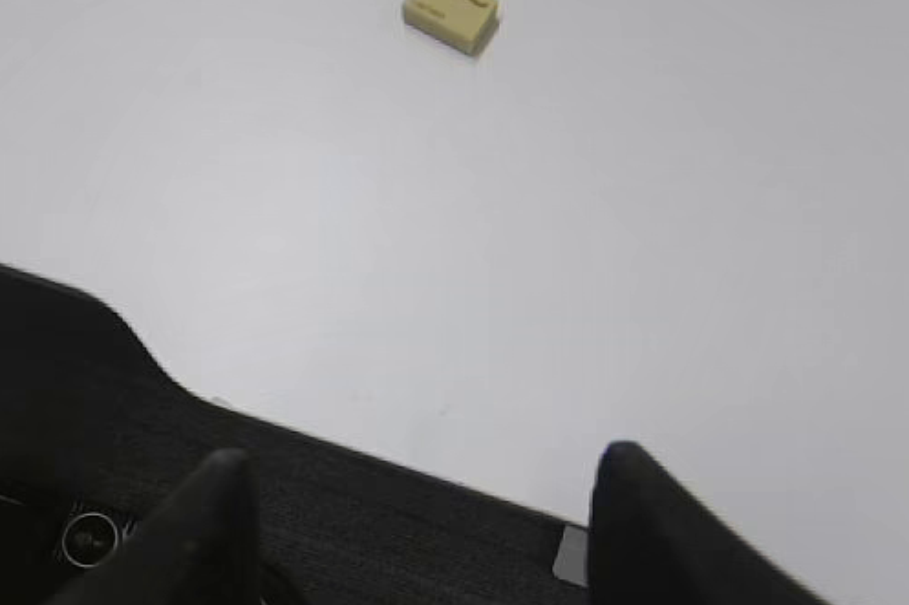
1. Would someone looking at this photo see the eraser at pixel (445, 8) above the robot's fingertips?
yes
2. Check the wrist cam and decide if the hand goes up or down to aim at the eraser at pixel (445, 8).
up
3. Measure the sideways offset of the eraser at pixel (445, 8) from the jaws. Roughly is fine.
right 11 millimetres
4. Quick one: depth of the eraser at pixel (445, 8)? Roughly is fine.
approx. 347 millimetres
